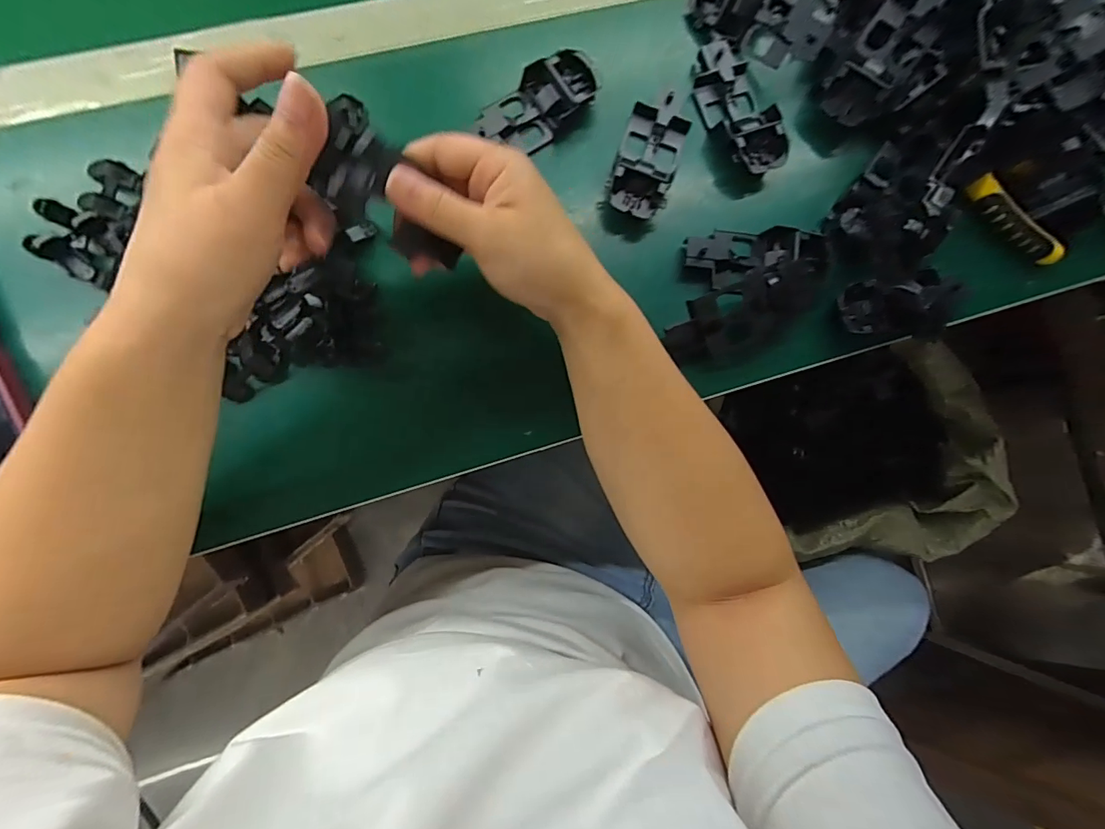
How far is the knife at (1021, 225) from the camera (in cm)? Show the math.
Opposite edges: (972, 182), (1055, 263)
Real size across the view: about 8.5 cm
Apparent size = sqrt((1055 - 972)^2 + (263 - 182)^2) = 116 px
Focal length: about 470 px
Depth = focal length * real size / apparent size = 470 * 8.5 / 116 = 34.4 cm
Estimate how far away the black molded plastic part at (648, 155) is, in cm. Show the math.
Opposite edges: (671, 90), (628, 215)
Real size across the view: about 9.2 cm
Apparent size = sqrt((671 - 628)^2 + (215 - 90)^2) = 132 px
Depth = focal length * real size / apparent size = 470 * 9.2 / 132 = 32.8 cm
